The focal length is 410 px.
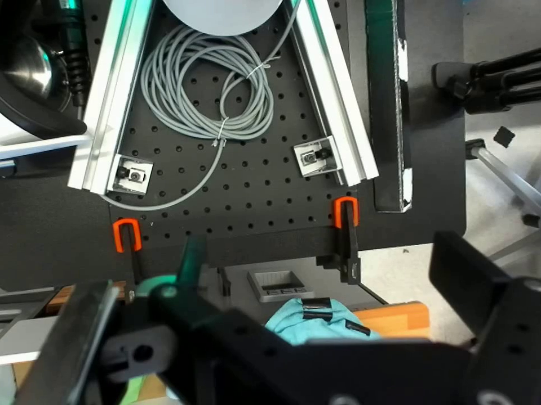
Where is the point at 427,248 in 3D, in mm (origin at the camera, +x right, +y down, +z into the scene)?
(493, 145, 1327)

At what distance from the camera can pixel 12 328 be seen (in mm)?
737

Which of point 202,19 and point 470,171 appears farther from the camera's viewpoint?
point 470,171

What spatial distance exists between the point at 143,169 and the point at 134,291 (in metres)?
0.149

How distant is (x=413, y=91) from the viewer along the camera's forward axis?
1.847 feet

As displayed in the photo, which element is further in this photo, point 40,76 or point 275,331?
point 275,331

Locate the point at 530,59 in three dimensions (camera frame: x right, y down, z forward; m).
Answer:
(0.298, -0.165, 0.490)

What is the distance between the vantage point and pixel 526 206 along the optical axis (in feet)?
4.601

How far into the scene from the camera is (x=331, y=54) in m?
0.484

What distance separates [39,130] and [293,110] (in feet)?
0.936

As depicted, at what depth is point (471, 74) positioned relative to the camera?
1.875ft

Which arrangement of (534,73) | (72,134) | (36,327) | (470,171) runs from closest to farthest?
(72,134) → (534,73) → (36,327) → (470,171)

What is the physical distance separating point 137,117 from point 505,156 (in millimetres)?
1262

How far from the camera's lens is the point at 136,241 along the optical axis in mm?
488

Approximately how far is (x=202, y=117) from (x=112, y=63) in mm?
110

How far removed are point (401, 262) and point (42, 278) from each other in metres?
1.077

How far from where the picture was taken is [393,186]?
54.4 centimetres

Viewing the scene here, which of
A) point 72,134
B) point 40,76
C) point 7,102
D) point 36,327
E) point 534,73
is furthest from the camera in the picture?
point 36,327

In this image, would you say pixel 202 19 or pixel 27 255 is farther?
pixel 27 255

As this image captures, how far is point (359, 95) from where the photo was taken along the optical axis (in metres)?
0.548

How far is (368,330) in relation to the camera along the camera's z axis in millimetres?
680

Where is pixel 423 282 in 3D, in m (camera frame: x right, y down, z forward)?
(0.483, 0.252, 1.333)
